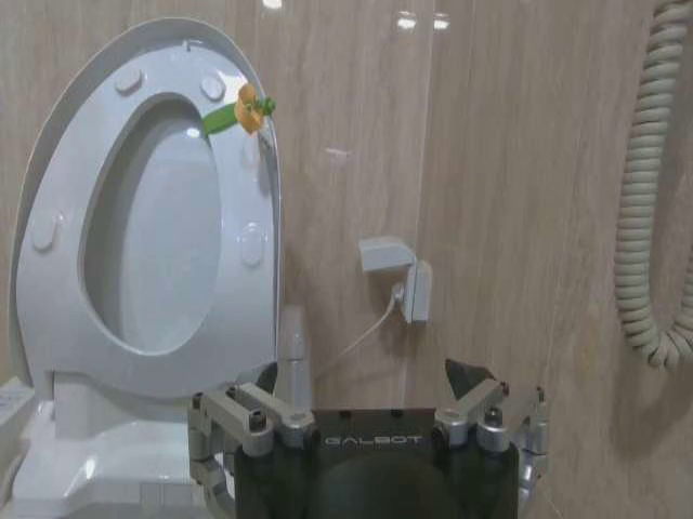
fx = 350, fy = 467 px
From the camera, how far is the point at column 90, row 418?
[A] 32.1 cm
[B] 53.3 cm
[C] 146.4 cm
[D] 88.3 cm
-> [B] 53.3 cm
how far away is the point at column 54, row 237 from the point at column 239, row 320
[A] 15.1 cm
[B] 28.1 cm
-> [B] 28.1 cm
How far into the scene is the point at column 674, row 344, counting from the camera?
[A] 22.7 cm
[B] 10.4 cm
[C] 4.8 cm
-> [A] 22.7 cm
